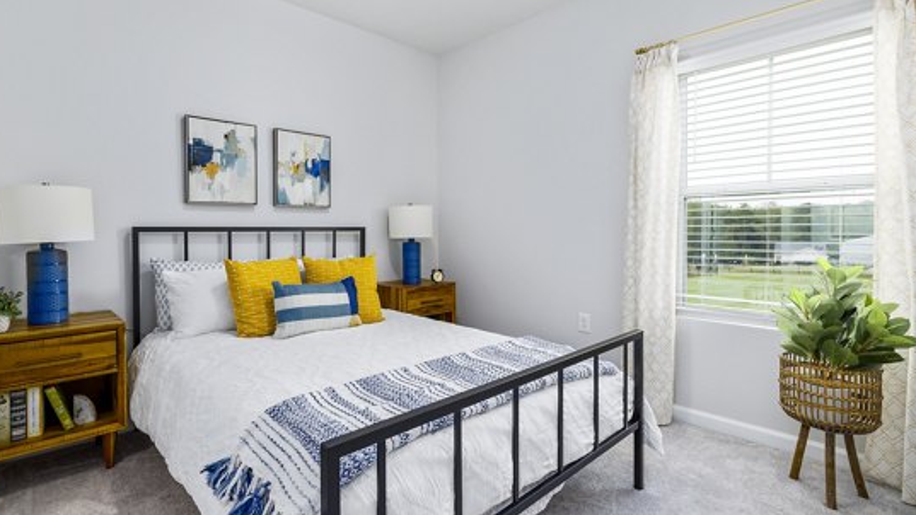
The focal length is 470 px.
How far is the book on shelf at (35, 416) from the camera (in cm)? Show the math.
Edges: (34, 386), (34, 437)
Real span ≈ 22.9 cm
Apparent span = 437 − 386 = 51 px
Distance from the camera = focal length × real span ÷ apparent span = 470 × 22.9 ÷ 51 = 211.0 cm
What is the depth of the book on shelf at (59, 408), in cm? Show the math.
Edges: (48, 386), (71, 429)
Real span ≈ 22.7 cm
Apparent span = √((71 − 48)² + (429 − 386)²) = 49 px
Distance from the camera = focal length × real span ÷ apparent span = 470 × 22.7 ÷ 49 = 217.7 cm
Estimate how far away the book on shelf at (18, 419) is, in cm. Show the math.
Edges: (18, 391), (18, 441)
Real span ≈ 22.3 cm
Apparent span = 441 − 391 = 50 px
Distance from the camera = focal length × real span ÷ apparent span = 470 × 22.3 ÷ 50 = 209.6 cm
